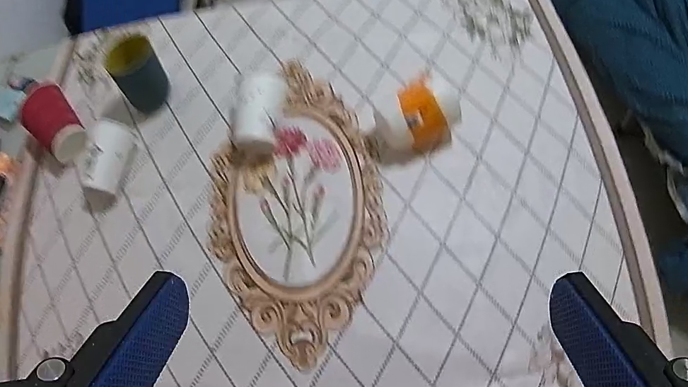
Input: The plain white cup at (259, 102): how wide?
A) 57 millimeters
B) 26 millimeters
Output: A
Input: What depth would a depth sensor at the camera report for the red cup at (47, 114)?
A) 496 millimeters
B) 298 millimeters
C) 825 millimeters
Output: A
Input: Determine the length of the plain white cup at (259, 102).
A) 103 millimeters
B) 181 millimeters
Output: A
